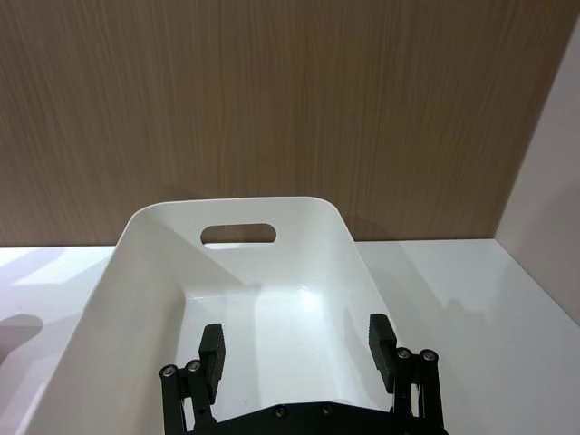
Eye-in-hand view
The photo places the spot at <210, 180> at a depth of 45 cm.
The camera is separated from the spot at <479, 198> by 48 cm.
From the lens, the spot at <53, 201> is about 45 cm away.
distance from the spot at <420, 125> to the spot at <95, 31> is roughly 37 cm
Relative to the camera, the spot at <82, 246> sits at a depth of 49 cm.
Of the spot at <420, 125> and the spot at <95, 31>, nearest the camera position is the spot at <95, 31>.
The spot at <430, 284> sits 44 cm from the camera.
